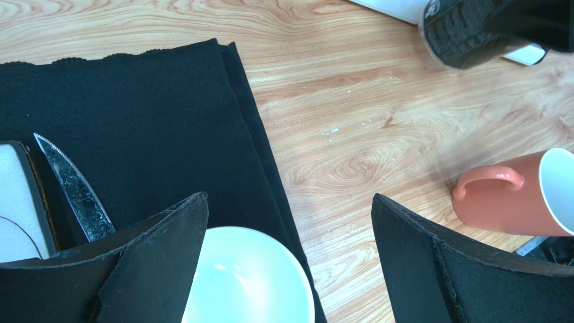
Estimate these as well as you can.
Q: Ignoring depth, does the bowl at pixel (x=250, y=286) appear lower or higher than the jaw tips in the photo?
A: lower
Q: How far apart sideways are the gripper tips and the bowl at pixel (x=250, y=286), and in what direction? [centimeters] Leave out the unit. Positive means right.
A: -3.1
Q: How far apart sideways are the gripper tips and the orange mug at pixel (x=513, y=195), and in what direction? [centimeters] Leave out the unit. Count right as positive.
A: 20.9
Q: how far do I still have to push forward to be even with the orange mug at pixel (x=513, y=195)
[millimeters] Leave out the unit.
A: 72
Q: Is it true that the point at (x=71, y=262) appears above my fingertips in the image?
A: no
